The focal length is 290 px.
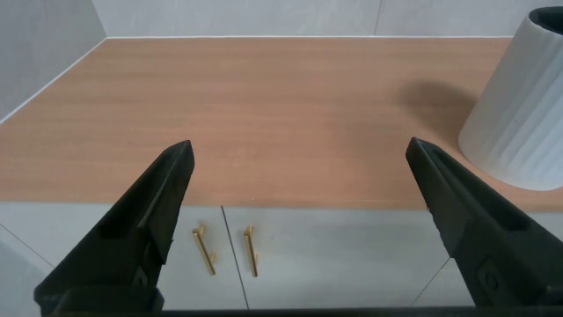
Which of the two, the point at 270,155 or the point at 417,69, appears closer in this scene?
the point at 270,155

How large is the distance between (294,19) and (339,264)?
0.663 m

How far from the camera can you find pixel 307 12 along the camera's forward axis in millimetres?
802

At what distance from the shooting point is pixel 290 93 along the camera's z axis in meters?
0.611

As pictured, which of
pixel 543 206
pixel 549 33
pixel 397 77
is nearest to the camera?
pixel 549 33

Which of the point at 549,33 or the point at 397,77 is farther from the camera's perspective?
the point at 397,77

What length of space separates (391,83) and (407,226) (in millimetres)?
343

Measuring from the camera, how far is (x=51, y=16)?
65.7cm

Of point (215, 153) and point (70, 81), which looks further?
point (70, 81)

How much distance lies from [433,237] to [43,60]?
2.941 feet

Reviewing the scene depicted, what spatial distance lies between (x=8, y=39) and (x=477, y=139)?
0.881m

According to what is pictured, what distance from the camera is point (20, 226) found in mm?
503

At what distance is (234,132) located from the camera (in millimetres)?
512

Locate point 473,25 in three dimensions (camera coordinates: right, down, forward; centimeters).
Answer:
(55.1, -39.6, 81.7)

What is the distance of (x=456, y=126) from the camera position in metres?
0.526

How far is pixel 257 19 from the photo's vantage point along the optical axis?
0.817m

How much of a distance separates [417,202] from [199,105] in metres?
0.435

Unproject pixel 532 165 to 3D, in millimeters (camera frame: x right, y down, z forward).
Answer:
(343, 5, 389)

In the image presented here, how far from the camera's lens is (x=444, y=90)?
626 millimetres

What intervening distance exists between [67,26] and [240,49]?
0.431 m

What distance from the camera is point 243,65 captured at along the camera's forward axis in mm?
714

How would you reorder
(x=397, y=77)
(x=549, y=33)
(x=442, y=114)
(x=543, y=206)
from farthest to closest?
1. (x=397, y=77)
2. (x=442, y=114)
3. (x=543, y=206)
4. (x=549, y=33)

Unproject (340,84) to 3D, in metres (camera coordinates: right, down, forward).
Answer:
(0.131, -0.177, 0.646)
